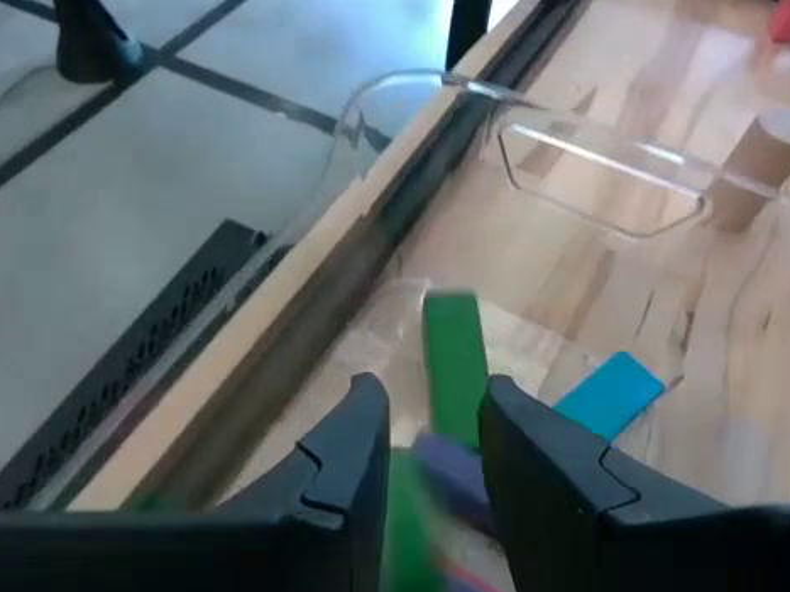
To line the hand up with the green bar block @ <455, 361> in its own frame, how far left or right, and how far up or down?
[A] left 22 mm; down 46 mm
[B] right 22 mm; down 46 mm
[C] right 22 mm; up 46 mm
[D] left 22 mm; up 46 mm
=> B
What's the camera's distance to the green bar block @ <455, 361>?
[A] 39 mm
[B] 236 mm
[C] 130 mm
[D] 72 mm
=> B
